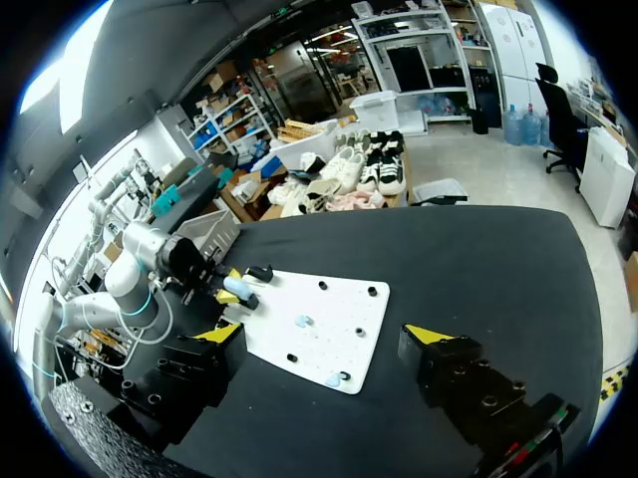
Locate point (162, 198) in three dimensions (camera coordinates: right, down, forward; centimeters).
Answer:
(-167.7, -53.9, 168.4)

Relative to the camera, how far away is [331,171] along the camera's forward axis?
95.4 cm

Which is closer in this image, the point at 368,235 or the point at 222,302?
the point at 222,302

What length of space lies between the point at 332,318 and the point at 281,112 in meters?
3.75

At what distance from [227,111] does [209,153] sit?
52.74 inches

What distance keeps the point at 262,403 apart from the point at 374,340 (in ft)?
0.62

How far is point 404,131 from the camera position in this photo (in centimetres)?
111.9

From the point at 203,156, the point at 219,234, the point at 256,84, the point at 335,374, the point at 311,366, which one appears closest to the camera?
the point at 335,374

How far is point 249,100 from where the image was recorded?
8.998ft

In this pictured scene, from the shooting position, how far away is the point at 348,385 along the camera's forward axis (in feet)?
0.70

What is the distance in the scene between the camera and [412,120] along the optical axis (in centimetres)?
120.7

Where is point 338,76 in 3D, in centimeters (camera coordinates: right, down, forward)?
(36.2, -422.0, 379.8)

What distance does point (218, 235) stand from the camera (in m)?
0.52

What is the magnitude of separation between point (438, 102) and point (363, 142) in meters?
2.11

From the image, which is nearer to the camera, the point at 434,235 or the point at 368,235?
the point at 434,235

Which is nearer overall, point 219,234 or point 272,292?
point 272,292

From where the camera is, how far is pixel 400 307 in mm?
263

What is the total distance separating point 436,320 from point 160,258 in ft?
1.47

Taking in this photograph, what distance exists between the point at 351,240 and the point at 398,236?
0.283 ft

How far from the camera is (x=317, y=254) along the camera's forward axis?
395 mm

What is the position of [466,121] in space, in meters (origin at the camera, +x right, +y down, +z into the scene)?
(2.055, -1.851, 2.090)

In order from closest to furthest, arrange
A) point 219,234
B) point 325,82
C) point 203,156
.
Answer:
point 219,234 → point 325,82 → point 203,156

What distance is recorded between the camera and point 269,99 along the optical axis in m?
2.68
